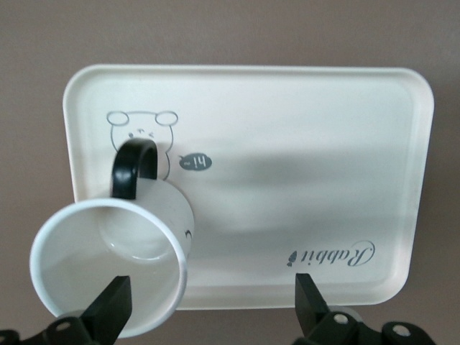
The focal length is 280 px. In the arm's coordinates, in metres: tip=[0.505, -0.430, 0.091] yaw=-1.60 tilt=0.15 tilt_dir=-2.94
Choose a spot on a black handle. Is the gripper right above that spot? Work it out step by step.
Black handle: at (136, 159)
Going straight down, the gripper lands at: (217, 219)
Gap right in the image ≈ -0.048 m
Gap up in the image ≈ 0.069 m
Image right, in the arm's axes = (cos(yaw), sin(yaw)) = (cos(-1.60), sin(-1.60)) = (-0.029, -1.000)
Image up, in the arm's axes = (-sin(yaw), cos(yaw)) = (1.000, -0.029)
Move = gap right × image right + gap up × image up = -0.048 × (-0.029, -1.000) + 0.069 × (1.000, -0.029) = (0.070, 0.046) m
Goal = tip + move = (0.505, -0.430) + (0.070, 0.046) = (0.575, -0.384) m
Length of the move = √(0.070² + 0.046²) = 0.084 m
Lined up (within 0.02 m)? 0.084 ≥ 0.02, so no
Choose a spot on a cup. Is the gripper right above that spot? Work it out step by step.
Cup: at (134, 233)
Going straight down, the gripper lands at: (217, 219)
Gap right in the image ≈ -0.077 m
Gap up in the image ≈ -0.011 m
Image right, in the arm's axes = (cos(yaw), sin(yaw)) = (cos(-1.60), sin(-1.60)) = (-0.029, -1.000)
Image up, in the arm's axes = (-sin(yaw), cos(yaw)) = (1.000, -0.029)
Move = gap right × image right + gap up × image up = -0.077 × (-0.029, -1.000) + (-0.011) × (1.000, -0.029) = (-0.009, 0.077) m
Goal = tip + move = (0.505, -0.430) + (-0.009, 0.077) = (0.496, -0.353) m
Length of the move = √((-0.009)² + 0.077²) = 0.078 m
Lined up (within 0.02 m)? 0.078 ≥ 0.02, so no
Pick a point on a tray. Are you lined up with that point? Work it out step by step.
Tray: at (296, 163)
Going straight down, the gripper lands at: (217, 219)
Gap right in the image ≈ 0.072 m
Gap up in the image ≈ 0.050 m
Image right, in the arm's axes = (cos(yaw), sin(yaw)) = (cos(-1.60), sin(-1.60)) = (-0.029, -1.000)
Image up, in the arm's axes = (-sin(yaw), cos(yaw)) = (1.000, -0.029)
Move = gap right × image right + gap up × image up = 0.072 × (-0.029, -1.000) + 0.050 × (1.000, -0.029) = (0.048, -0.073) m
Goal = tip + move = (0.505, -0.430) + (0.048, -0.073) = (0.553, -0.503) m
Length of the move = √(0.048² + (-0.073)²) = 0.087 m
Lined up (within 0.02 m)? 0.087 ≥ 0.02, so no
